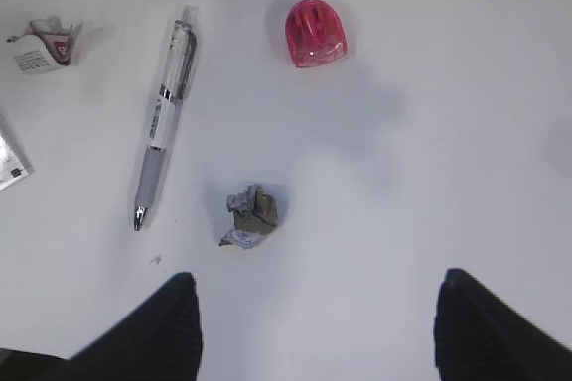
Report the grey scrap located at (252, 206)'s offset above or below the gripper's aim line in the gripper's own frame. Down: 2.6 inches.
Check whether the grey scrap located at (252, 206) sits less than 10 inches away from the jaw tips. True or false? True.
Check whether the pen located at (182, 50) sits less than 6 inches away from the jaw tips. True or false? False.
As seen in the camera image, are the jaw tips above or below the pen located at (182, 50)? Below.
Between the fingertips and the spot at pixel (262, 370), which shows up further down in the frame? The spot at pixel (262, 370).
